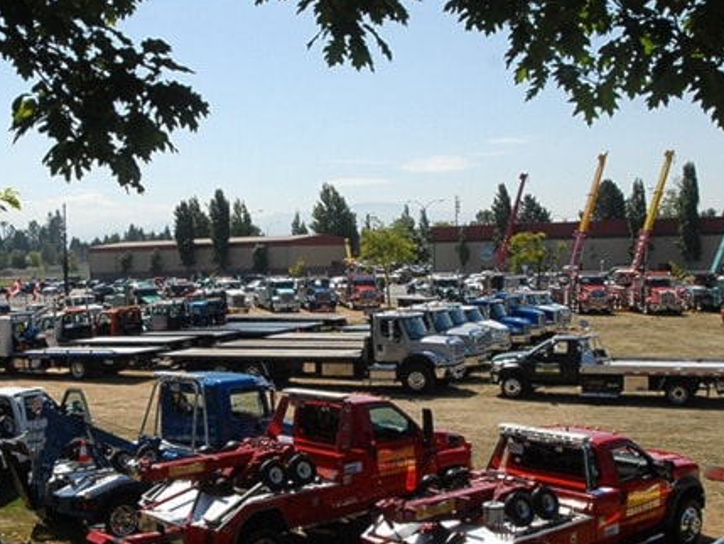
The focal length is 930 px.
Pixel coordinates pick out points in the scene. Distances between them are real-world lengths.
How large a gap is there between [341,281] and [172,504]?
54.3 metres

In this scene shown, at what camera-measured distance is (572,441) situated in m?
11.1

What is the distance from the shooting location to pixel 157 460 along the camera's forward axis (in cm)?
1293

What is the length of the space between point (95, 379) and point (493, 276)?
31377 millimetres

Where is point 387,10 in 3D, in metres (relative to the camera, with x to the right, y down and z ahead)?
(0.15, -1.63, 5.94)

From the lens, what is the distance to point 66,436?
13624 millimetres

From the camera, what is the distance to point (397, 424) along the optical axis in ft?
41.6

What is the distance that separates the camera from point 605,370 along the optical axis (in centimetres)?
2459

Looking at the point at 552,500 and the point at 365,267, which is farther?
the point at 365,267

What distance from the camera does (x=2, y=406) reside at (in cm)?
1582

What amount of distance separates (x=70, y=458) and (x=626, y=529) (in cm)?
776

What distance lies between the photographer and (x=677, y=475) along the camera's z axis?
1206cm

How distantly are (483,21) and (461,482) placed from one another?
6437mm

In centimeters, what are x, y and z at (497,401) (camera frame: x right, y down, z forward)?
(365, 351, 2536)

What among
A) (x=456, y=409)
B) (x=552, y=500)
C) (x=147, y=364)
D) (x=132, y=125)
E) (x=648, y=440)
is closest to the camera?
(x=132, y=125)

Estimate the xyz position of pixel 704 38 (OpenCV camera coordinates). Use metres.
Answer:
(1.75, -1.20, 4.98)

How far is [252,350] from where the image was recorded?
28874 millimetres

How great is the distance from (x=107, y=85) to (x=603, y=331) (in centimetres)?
4061

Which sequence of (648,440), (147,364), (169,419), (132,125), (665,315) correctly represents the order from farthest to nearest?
(665,315) > (147,364) > (648,440) > (169,419) > (132,125)

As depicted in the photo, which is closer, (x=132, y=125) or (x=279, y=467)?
(x=132, y=125)

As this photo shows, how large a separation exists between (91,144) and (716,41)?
3475mm

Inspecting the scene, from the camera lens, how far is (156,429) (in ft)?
46.5

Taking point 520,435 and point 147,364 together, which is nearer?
point 520,435
